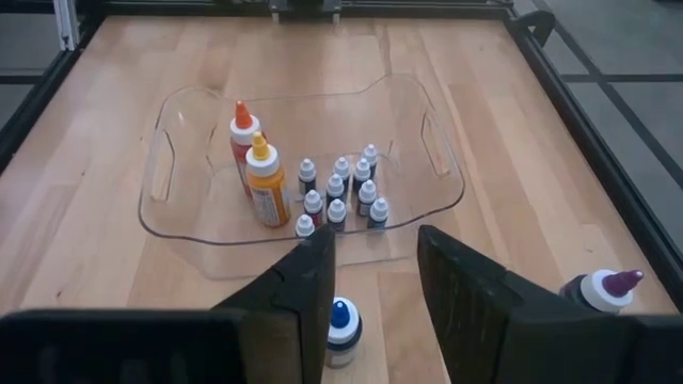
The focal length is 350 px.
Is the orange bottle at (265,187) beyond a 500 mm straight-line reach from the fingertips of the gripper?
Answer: no
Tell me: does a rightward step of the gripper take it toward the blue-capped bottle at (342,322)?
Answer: no
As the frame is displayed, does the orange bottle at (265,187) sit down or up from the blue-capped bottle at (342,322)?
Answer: up
